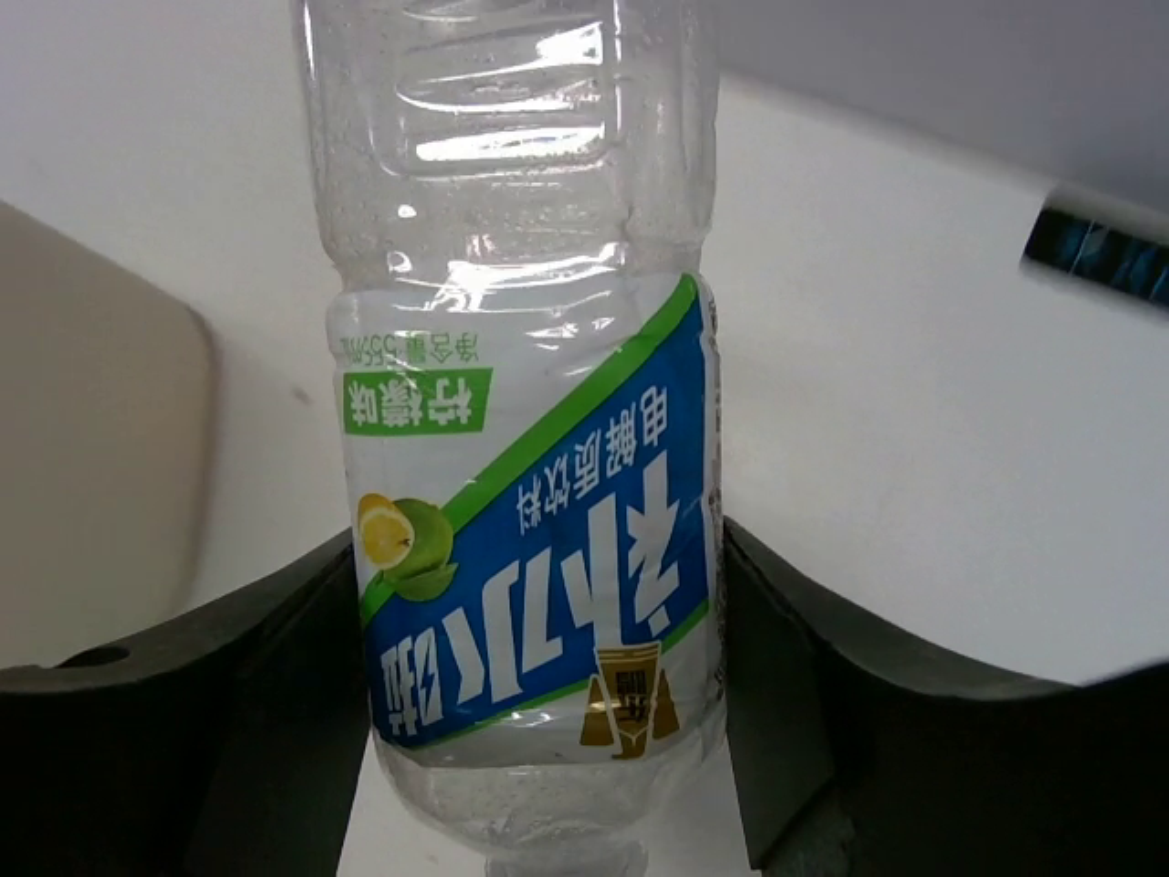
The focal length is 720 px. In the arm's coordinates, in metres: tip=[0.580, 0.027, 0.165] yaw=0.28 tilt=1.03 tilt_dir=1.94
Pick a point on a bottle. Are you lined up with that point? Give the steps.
Bottle: pixel (514, 150)
Where the gripper would land if lowered straight down: (554, 528)
Error right in the picture ≈ 0.001 m
Error up in the picture ≈ 0.059 m
Picture right, in the arm's axes = (cos(yaw), sin(yaw)) = (cos(0.28), sin(0.28)) = (0.961, 0.276)
Picture up, in the arm's axes = (-sin(yaw), cos(yaw)) = (-0.276, 0.961)
Move = error right * picture right + error up * picture up = 0.001 * (0.961, 0.276) + 0.059 * (-0.276, 0.961) = (-0.015, 0.057) m
New position = tip + move = (0.580, 0.027) + (-0.015, 0.057) = (0.565, 0.084) m
Length of the move = sqrt((-0.015)^2 + 0.057^2) = 0.059 m
Lined up (within 0.02 m)? 0.059 >= 0.02, so no
